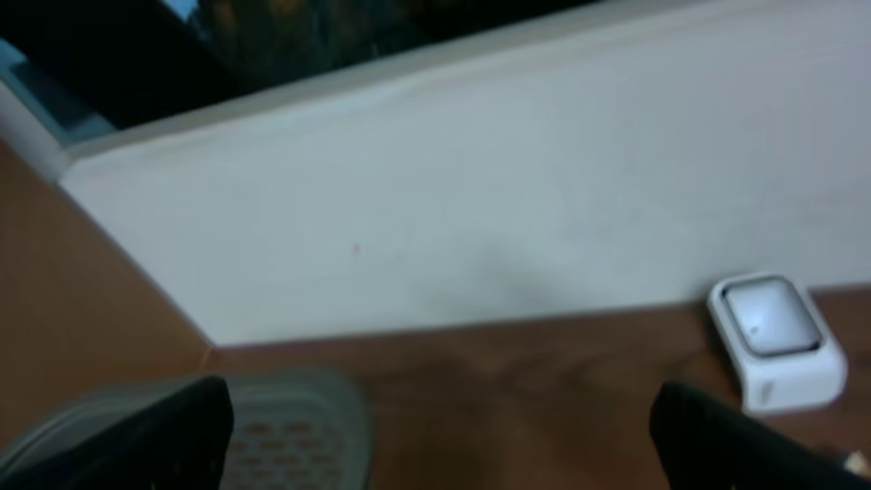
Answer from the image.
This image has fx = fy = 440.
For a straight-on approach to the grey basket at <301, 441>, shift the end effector 0.098 meters left and 0.191 meters down.
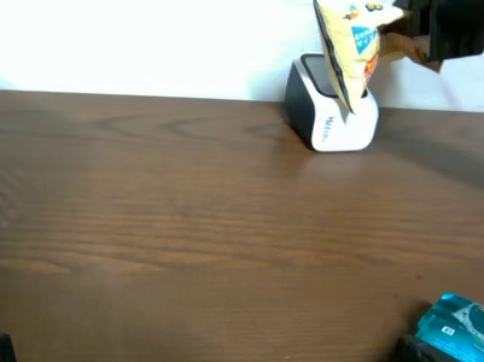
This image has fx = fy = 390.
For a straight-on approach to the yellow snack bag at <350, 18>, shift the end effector 0.147 meters right and 0.080 meters up.
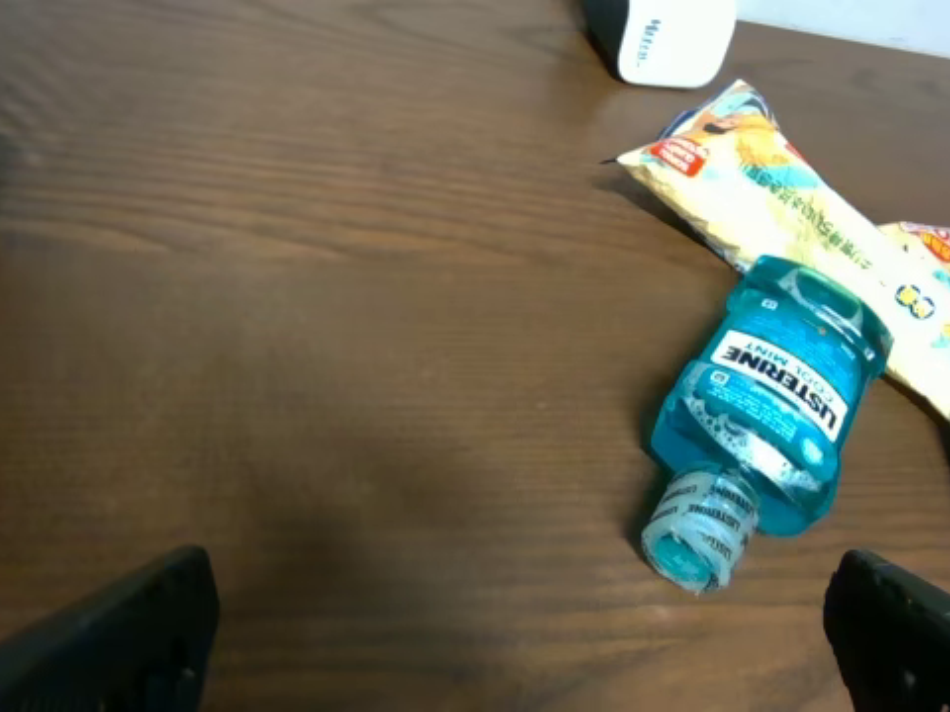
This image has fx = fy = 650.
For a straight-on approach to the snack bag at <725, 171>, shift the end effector 0.108 meters right and 0.013 meters up.
